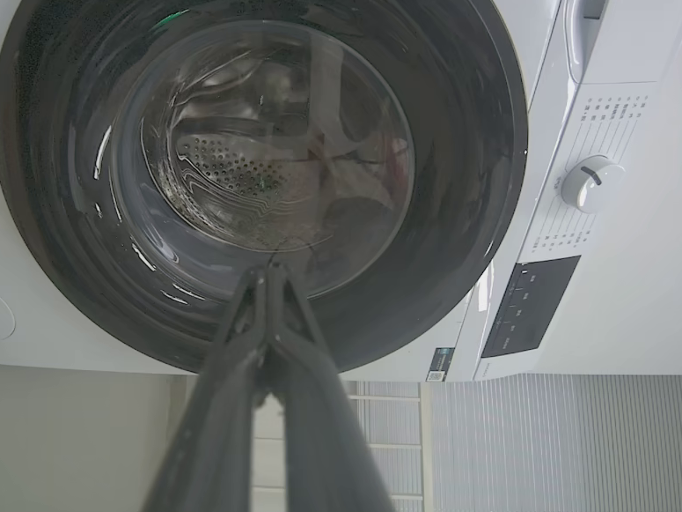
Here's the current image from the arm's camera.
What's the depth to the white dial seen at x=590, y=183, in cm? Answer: 48
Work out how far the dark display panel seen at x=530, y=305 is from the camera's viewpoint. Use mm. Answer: 586
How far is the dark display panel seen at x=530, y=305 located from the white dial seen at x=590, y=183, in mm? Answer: 173
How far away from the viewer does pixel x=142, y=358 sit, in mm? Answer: 571
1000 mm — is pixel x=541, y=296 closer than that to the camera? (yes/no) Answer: yes
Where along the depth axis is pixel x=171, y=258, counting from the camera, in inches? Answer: 19
